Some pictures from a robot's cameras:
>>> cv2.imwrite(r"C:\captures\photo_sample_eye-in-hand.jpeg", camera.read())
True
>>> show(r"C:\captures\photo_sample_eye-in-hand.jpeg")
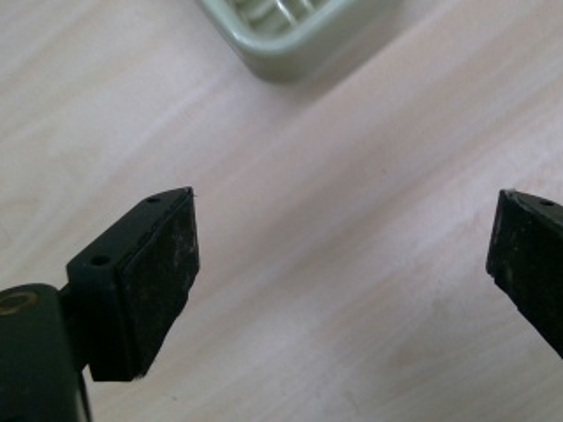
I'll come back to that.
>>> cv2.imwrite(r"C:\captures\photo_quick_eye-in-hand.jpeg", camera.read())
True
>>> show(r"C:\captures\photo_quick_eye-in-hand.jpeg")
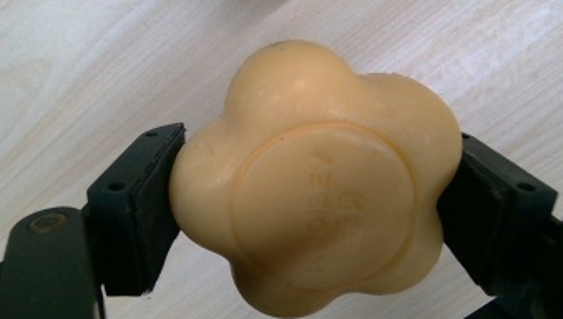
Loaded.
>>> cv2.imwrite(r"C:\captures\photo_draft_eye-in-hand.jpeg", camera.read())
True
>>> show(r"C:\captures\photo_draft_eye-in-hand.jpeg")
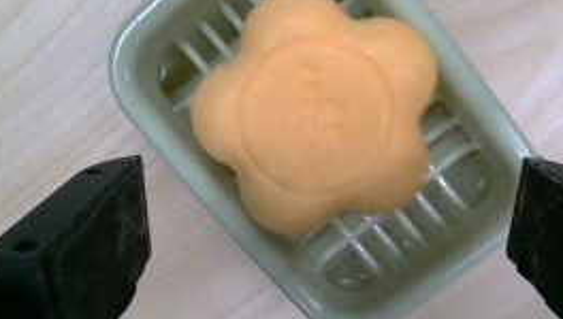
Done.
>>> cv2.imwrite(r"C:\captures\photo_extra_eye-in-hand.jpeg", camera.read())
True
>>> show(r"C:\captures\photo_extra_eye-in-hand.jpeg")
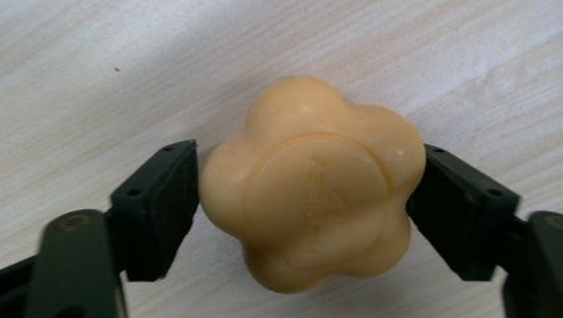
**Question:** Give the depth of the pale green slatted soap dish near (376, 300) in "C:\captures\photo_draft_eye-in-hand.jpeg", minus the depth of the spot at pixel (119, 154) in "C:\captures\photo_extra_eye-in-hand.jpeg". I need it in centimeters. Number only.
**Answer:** 3.5

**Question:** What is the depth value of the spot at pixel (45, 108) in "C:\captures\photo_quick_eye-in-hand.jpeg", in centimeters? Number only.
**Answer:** 16.7

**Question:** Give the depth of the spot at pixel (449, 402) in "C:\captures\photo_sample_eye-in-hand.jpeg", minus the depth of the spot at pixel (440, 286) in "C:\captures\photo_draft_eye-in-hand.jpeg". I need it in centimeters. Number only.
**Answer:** 3.6

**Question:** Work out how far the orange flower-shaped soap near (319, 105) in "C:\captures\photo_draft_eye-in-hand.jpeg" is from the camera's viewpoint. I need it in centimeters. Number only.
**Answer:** 10.1

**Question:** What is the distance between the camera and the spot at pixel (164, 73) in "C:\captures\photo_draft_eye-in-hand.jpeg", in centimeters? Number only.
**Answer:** 15.0

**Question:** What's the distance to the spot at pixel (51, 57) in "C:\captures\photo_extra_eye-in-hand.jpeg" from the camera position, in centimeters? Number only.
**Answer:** 10.1

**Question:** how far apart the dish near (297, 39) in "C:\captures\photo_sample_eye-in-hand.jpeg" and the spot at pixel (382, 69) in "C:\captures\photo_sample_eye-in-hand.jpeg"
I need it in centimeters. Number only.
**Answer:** 4.8

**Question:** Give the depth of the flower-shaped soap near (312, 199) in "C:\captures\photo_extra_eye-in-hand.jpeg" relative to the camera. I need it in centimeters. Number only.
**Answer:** 7.1

